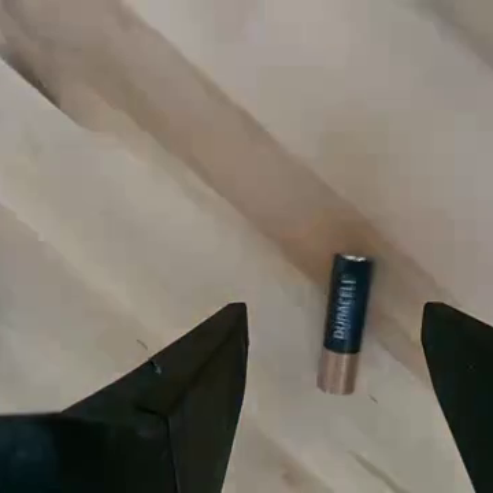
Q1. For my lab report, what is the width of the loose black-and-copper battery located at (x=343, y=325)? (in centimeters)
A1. 1.4 cm

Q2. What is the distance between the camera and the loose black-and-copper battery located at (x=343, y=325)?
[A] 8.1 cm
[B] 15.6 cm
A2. B

